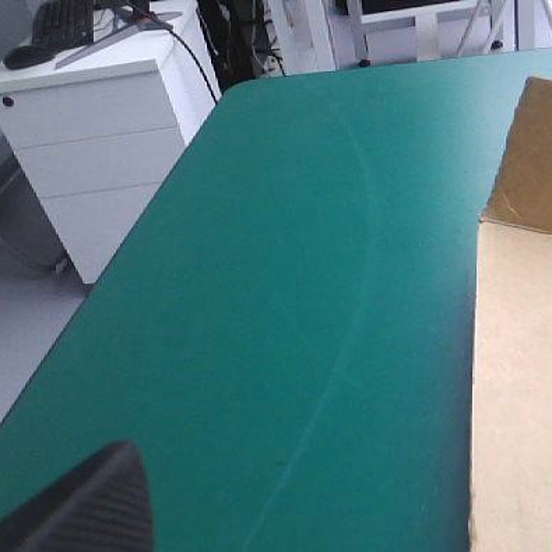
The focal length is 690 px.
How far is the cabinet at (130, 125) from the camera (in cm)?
170.7
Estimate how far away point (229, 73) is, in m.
2.180
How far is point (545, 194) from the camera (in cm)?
42.0
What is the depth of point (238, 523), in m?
0.325
